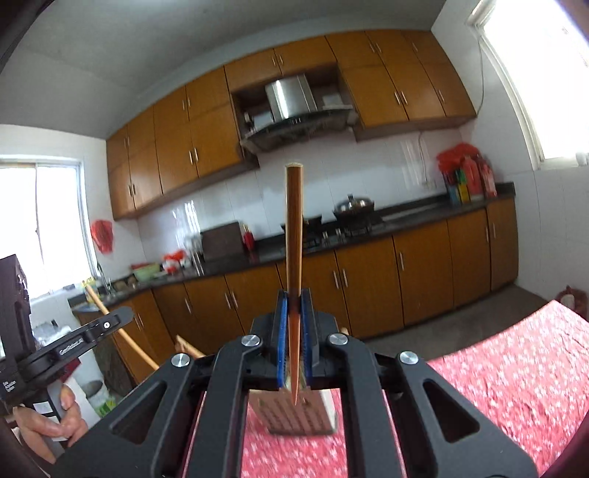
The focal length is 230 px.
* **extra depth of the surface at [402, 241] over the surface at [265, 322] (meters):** 1.21
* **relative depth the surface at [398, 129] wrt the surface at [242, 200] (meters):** -0.44
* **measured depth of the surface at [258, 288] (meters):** 1.47
